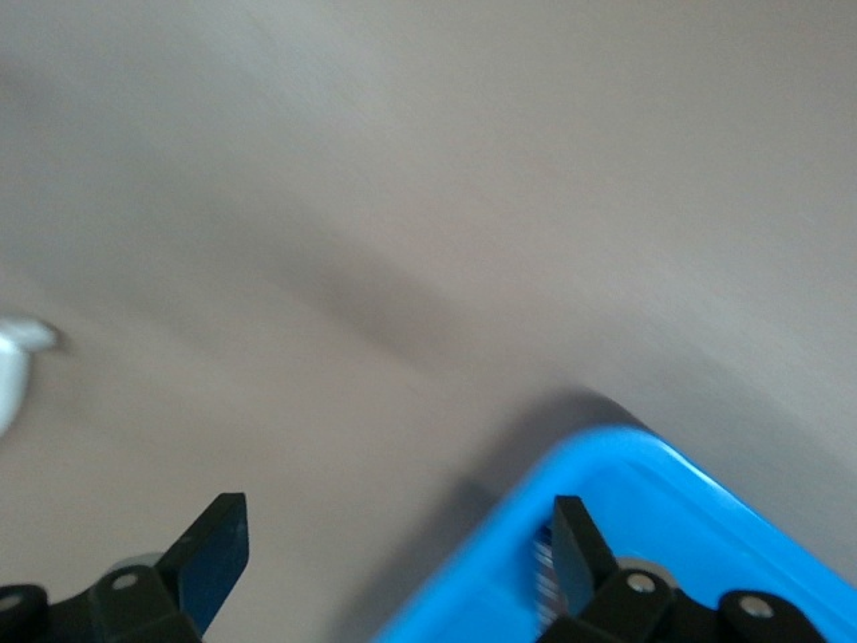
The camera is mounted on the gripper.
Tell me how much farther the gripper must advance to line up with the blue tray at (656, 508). Approx. 0.095 meters
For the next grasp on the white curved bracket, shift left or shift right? Left
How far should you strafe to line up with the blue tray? 0.124 meters right
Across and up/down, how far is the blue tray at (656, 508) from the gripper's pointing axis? 0.124 meters right, then 0.038 meters down
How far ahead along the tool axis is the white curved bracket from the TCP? Approx. 0.095 meters
